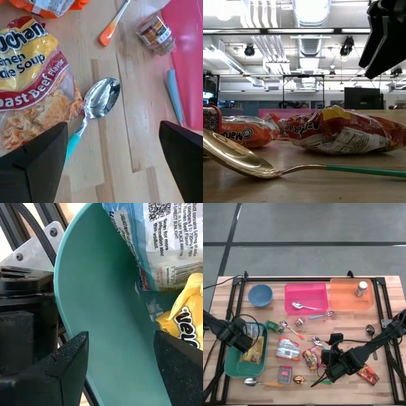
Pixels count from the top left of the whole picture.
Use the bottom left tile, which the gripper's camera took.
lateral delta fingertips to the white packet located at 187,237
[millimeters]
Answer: right: 33 mm
